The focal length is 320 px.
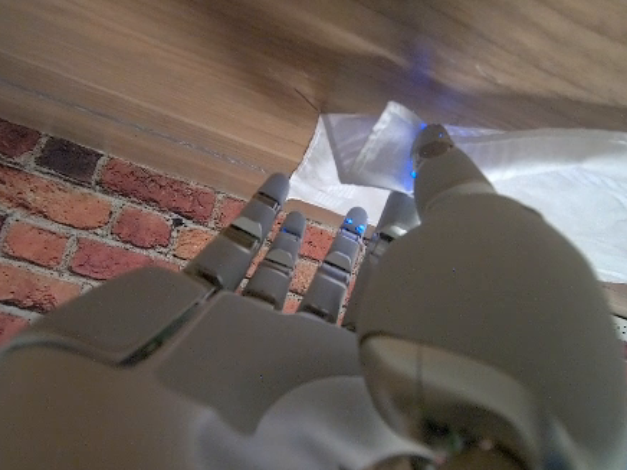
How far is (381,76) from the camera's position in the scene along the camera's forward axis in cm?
14.4

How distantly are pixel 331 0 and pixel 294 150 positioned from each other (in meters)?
0.17

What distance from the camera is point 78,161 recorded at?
0.58m

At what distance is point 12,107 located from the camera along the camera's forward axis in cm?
45.3

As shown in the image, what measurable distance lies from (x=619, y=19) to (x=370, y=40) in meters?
0.08

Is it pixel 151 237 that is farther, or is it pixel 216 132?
pixel 151 237

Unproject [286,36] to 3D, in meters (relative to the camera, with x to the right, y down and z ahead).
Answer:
(-0.011, -0.079, 0.139)

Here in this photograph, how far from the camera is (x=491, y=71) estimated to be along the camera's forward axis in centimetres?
11.9

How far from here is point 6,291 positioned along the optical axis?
0.56 m

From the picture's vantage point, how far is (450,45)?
0.373ft

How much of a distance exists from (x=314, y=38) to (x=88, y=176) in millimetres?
595

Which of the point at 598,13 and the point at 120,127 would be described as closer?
the point at 598,13

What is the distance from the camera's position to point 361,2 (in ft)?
0.36

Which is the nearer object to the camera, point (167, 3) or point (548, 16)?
point (548, 16)

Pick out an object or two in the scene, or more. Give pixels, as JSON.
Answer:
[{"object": "handkerchief", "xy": [620, 204]}]

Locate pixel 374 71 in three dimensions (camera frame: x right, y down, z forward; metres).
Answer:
(0.028, -0.068, 0.142)

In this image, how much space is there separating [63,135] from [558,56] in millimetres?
676

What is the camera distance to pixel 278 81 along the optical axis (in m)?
0.18
